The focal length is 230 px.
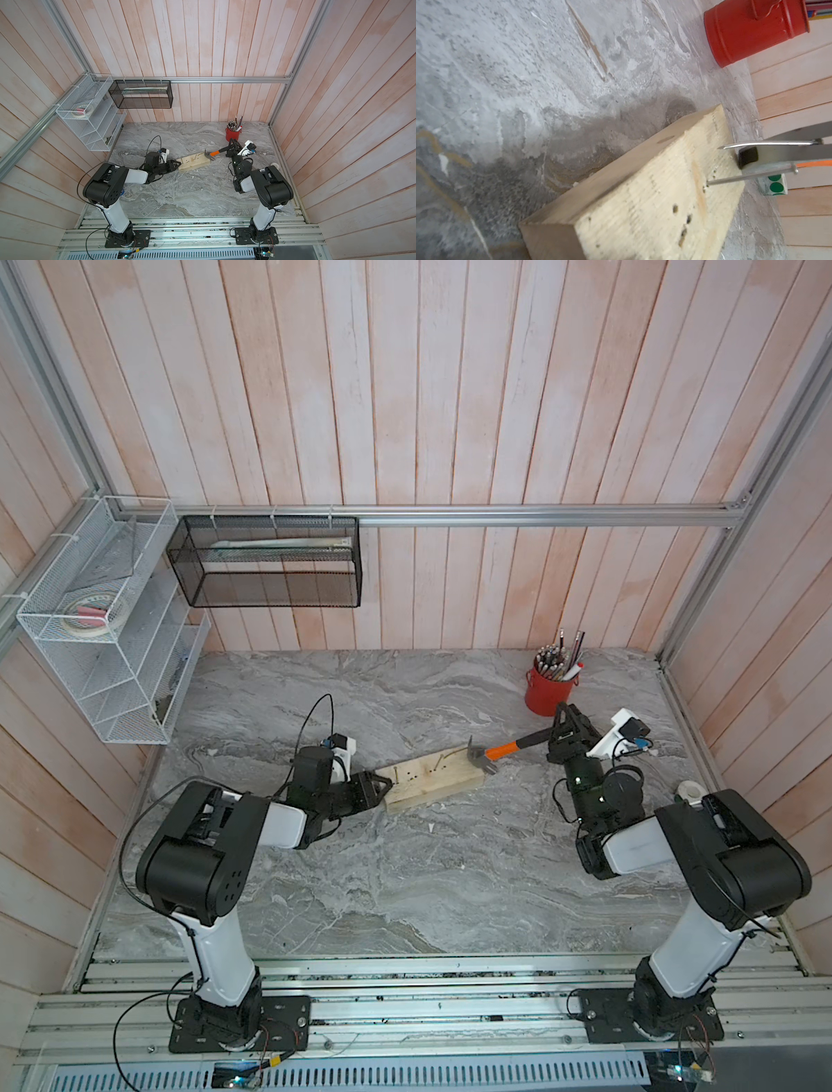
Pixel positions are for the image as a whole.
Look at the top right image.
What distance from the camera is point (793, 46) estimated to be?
0.647 meters

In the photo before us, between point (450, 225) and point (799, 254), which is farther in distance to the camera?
point (799, 254)

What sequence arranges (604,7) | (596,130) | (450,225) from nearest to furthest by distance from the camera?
(450,225) < (596,130) < (604,7)

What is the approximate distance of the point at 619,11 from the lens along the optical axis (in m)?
0.200

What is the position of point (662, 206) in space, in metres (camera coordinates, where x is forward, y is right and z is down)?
(0.111, 0.018, 0.035)

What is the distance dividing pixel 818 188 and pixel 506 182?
732mm

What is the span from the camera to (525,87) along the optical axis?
0.114 metres

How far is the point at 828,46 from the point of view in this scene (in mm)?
609

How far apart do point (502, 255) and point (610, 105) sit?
0.106 metres

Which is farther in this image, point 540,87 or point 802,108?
point 802,108

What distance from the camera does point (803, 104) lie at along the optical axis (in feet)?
2.063

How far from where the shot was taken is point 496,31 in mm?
109

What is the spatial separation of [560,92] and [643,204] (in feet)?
0.240

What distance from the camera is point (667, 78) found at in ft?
0.797

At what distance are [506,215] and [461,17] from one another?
3.19 inches

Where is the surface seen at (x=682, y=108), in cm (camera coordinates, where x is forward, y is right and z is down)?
(25.6, 6.0, -2.0)

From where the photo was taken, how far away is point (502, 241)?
0.288ft
